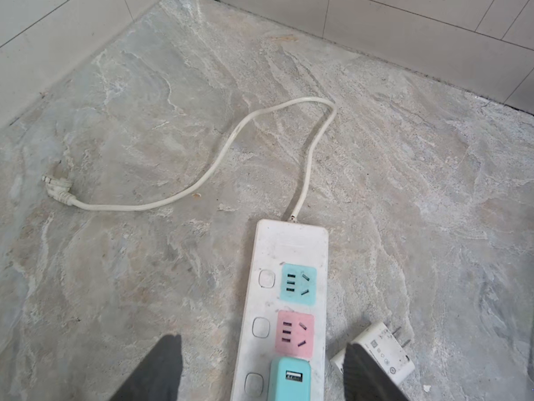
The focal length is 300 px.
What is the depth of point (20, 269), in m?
0.33
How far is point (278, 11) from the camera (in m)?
0.59
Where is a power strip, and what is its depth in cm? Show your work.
Position in the image: (286, 286)
Endpoints: (241, 323), (326, 327)
Size in the image = sqrt((326 - 241)^2 + (327 - 323)^2) = 85 px
Physical size ≈ 7.8 cm
Depth = focal length * physical size / size in the image = 300 * 7.8 / 85 = 27.5 cm
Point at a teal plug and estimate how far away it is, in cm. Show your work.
Position in the image: (289, 391)
Endpoints: (268, 391), (310, 394)
Size in the image = sqrt((310 - 268)^2 + (394 - 391)^2) = 42 px
Physical size ≈ 3.0 cm
Depth = focal length * physical size / size in the image = 300 * 3.0 / 42 = 21.4 cm
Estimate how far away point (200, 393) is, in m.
0.27
